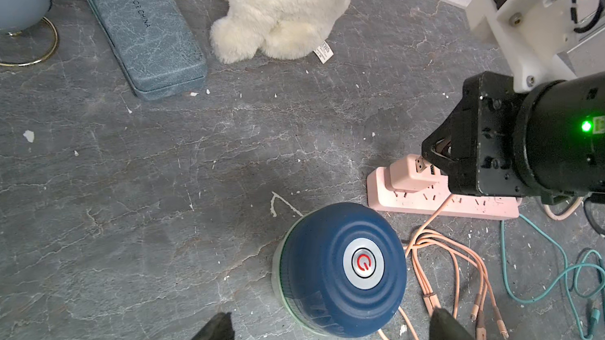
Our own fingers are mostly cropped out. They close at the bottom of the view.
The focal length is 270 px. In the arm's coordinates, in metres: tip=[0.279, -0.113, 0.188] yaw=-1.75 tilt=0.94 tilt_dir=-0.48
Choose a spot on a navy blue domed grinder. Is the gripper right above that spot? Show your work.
Navy blue domed grinder: pixel (338, 264)
Spot straight below the gripper: (256, 312)
Offset right in the image ≈ 0.029 m
Offset up in the image ≈ 0.029 m
Image right, in the arm's axes = (cos(yaw), sin(yaw)) = (cos(-1.75), sin(-1.75)) = (-0.178, -0.984)
Image up, in the arm's axes = (-sin(yaw), cos(yaw)) = (0.984, -0.178)
Move = offset right × image right + offset up × image up = 0.029 × (-0.178, -0.984) + 0.029 × (0.984, -0.178) = (0.023, -0.034) m
Target = tip + move = (0.279, -0.113) + (0.023, -0.034) = (0.302, -0.147) m
Length of the move = √(0.023² + (-0.034)²) = 0.041 m
Lined up (within 0.02 m)? 0.041 ≥ 0.02, so no
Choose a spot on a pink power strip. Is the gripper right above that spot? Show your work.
Pink power strip: pixel (392, 200)
Spot straight below the gripper: (256, 312)
Offset right in the image ≈ 0.133 m
Offset up in the image ≈ 0.106 m
Image right, in the arm's axes = (cos(yaw), sin(yaw)) = (cos(-1.75), sin(-1.75)) = (-0.178, -0.984)
Image up, in the arm's axes = (-sin(yaw), cos(yaw)) = (0.984, -0.178)
Move = offset right × image right + offset up × image up = 0.133 × (-0.178, -0.984) + 0.106 × (0.984, -0.178) = (0.081, -0.150) m
Target = tip + move = (0.279, -0.113) + (0.081, -0.150) = (0.360, -0.263) m
Length of the move = √(0.081² + (-0.150)²) = 0.170 m
Lined up (within 0.02 m)? 0.170 ≥ 0.02, so no
